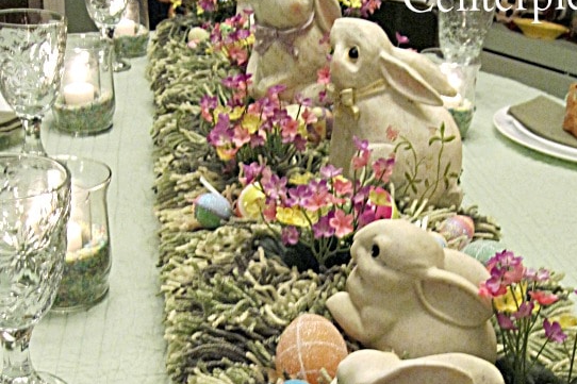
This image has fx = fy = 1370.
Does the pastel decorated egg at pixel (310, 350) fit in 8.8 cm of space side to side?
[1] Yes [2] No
1
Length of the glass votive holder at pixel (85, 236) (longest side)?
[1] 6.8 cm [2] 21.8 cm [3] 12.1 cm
3
